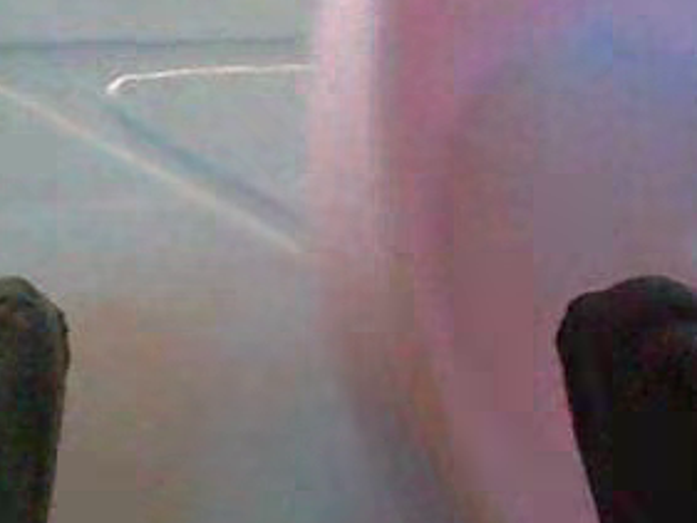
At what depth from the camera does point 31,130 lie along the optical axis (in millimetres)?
132

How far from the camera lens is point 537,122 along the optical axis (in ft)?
0.401

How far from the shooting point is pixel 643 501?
0.080 m

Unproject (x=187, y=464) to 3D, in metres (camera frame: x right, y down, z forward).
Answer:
(-0.018, 0.023, 0.111)

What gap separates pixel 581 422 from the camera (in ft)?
0.303

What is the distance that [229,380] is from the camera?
0.120 m

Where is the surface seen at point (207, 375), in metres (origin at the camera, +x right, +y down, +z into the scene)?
(-0.017, 0.014, 0.119)

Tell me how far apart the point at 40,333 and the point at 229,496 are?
0.031 metres

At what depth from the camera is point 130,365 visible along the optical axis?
116mm

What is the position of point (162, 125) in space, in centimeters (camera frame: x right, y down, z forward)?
(-2.6, -1.9, 14.2)

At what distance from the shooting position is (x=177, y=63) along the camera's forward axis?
0.149m

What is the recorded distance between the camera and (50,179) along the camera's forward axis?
12.9cm

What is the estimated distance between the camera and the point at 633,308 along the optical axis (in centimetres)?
8.6

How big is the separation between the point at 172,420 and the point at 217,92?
57 millimetres

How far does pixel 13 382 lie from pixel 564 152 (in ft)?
0.243
